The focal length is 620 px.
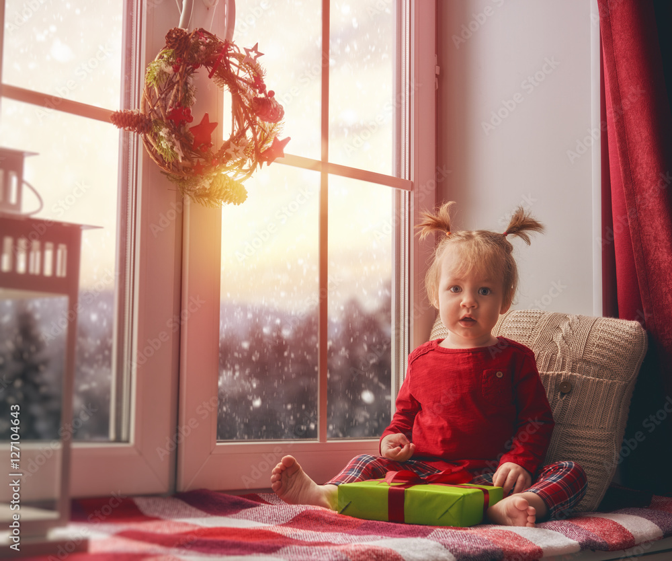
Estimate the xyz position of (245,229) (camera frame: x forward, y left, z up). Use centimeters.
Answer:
(133, 20, 11)

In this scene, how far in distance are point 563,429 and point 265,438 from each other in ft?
2.01

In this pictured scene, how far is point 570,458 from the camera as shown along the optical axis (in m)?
1.18

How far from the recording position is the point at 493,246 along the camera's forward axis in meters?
1.25

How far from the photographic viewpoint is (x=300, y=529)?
94cm

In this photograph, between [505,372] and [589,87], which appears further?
[589,87]

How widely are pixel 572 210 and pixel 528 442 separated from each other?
0.61 meters

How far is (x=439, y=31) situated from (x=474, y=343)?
1.02 metres

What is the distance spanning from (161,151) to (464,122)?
3.03ft

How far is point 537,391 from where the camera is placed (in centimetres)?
116

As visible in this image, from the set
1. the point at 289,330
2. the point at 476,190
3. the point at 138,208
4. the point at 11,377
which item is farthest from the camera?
the point at 476,190

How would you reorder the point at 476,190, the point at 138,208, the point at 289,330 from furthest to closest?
the point at 476,190, the point at 289,330, the point at 138,208

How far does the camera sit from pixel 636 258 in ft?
4.17

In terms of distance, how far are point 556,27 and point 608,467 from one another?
1.04 meters

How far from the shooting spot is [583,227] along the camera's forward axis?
143 cm

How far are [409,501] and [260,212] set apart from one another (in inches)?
27.3

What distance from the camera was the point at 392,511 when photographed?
98 centimetres

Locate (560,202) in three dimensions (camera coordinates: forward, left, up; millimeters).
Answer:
(1479, -539, 188)

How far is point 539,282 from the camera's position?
1511 millimetres

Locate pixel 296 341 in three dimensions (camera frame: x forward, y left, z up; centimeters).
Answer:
(140, 9, -14)

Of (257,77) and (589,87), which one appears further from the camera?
(589,87)

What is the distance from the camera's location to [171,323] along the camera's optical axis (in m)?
1.20

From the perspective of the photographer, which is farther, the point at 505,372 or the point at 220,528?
the point at 505,372
